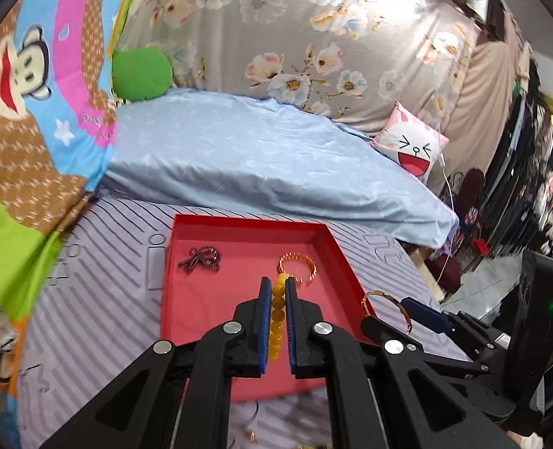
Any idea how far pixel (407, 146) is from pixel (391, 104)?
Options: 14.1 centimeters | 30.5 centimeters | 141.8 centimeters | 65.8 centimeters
30.5 centimeters
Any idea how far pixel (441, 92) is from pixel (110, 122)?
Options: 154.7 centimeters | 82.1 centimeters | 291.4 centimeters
154.7 centimeters
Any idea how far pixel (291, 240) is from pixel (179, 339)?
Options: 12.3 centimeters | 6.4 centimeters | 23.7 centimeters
23.7 centimeters
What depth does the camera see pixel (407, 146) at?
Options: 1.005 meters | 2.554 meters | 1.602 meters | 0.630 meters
1.005 meters
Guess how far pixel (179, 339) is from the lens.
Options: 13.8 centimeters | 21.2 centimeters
21.2 centimeters
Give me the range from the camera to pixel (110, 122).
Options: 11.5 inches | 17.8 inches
17.8 inches
